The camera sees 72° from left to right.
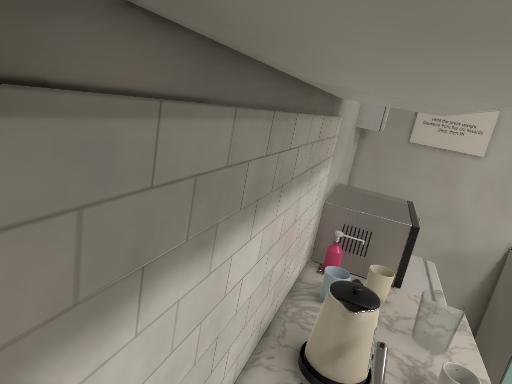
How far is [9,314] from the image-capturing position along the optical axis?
7.99 inches

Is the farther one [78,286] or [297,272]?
[297,272]

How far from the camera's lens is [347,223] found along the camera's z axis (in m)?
1.48

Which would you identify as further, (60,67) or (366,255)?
(366,255)

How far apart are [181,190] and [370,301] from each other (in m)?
0.61

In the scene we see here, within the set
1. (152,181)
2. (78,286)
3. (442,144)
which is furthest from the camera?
(442,144)

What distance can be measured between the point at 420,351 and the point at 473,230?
5.439ft

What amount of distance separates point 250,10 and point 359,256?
1.42 m

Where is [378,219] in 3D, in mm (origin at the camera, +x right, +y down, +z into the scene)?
(498, 112, 1434)

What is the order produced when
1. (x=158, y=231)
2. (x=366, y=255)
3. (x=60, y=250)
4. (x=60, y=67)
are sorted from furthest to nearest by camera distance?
(x=366, y=255) > (x=158, y=231) > (x=60, y=250) > (x=60, y=67)

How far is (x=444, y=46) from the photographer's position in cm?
19.2

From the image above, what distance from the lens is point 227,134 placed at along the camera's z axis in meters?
0.42

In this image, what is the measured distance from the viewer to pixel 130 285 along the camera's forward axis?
0.31 metres

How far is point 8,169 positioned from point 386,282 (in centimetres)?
122.0

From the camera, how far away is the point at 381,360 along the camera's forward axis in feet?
2.15

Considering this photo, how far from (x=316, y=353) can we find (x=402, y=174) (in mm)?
1898

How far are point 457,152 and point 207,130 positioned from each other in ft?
7.77

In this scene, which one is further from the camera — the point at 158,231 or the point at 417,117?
the point at 417,117

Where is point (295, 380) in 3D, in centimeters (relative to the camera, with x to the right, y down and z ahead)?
(9.2, 44.1, 82.6)

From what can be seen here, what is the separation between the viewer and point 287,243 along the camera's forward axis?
0.95 metres

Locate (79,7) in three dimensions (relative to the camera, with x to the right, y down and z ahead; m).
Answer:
(-0.100, -0.105, 0.200)

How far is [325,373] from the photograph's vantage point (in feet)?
2.65

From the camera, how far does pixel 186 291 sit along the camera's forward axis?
42.3cm
